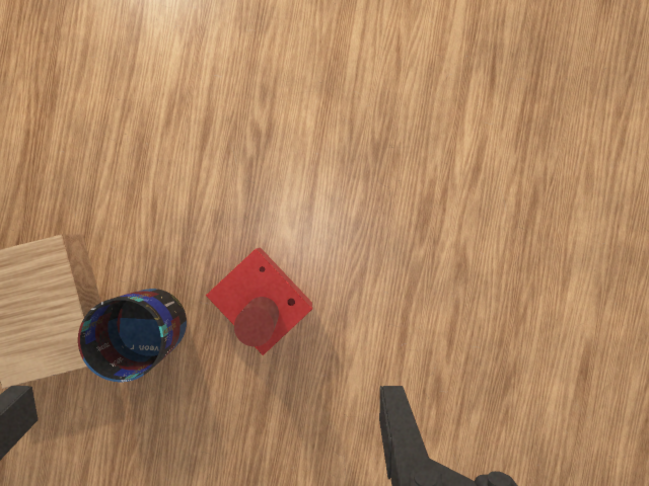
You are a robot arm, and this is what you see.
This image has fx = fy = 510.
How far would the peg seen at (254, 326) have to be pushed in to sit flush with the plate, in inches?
2.4 in

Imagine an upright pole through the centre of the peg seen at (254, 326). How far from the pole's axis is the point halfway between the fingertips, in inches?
0.7 in

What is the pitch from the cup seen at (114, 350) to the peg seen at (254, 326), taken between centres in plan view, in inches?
4.1 in

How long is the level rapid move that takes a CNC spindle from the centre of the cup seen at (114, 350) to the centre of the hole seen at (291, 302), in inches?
5.1 in

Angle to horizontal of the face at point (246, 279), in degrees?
0 deg

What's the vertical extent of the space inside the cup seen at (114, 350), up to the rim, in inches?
2.8 in

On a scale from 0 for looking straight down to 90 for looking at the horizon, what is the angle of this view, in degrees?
2 deg

